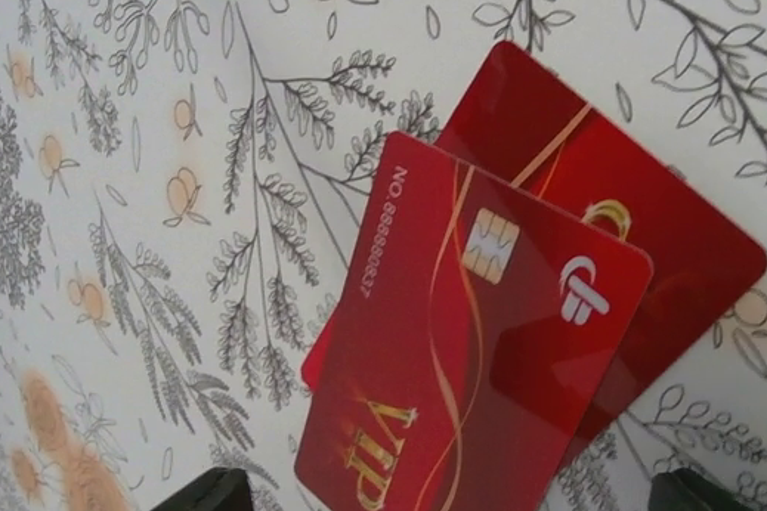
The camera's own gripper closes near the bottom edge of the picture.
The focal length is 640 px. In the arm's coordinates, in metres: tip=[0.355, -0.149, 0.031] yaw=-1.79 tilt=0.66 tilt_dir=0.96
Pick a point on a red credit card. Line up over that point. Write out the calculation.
Red credit card: pixel (489, 299)
Where the gripper would land: (527, 449)
Offset right in the image ≈ -0.008 m
Offset up in the image ≈ 0.026 m
Image right, in the arm's axes = (cos(yaw), sin(yaw)) = (cos(-1.79), sin(-1.79)) = (-0.217, -0.976)
Image up, in the arm's axes = (-sin(yaw), cos(yaw)) = (0.976, -0.217)
Move = offset right · image right + offset up · image up = -0.008 · (-0.217, -0.976) + 0.026 · (0.976, -0.217) = (0.027, 0.002) m
Target = tip + move = (0.355, -0.149) + (0.027, 0.002) = (0.382, -0.147) m
Length of the move = √(0.027² + 0.002²) = 0.027 m
Lined up before the move (within 0.02 m)? 0.027 ≥ 0.02, so no
